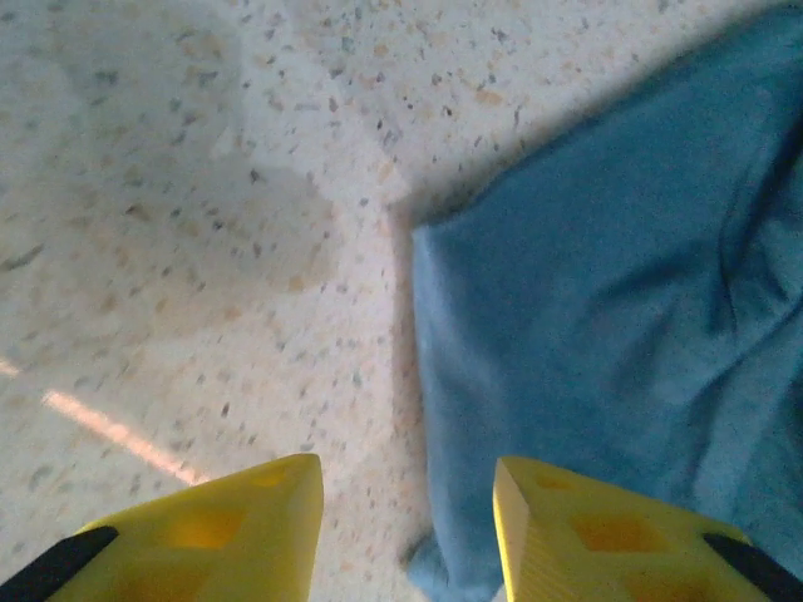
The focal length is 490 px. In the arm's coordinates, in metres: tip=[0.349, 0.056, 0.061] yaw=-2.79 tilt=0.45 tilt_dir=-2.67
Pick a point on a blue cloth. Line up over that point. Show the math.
Blue cloth: at (609, 306)
Where the gripper would land: (327, 353)
Offset right in the picture ≈ 0.097 m
Offset up in the picture ≈ 0.000 m
Picture right, in the arm's axes = (cos(yaw), sin(yaw)) = (cos(-2.79), sin(-2.79)) = (-0.939, -0.344)
Picture up, in the arm's axes = (-sin(yaw), cos(yaw)) = (0.344, -0.939)
Move = offset right * picture right + offset up * picture up = 0.097 * (-0.939, -0.344) + 0.000 * (0.344, -0.939) = (-0.091, -0.033) m
New position = tip + move = (0.349, 0.056) + (-0.091, -0.033) = (0.258, 0.023) m
Length of the move = sqrt((-0.091)^2 + (-0.033)^2) = 0.097 m
Lined up before moving (within 0.02 m)? 0.097 >= 0.02, so no
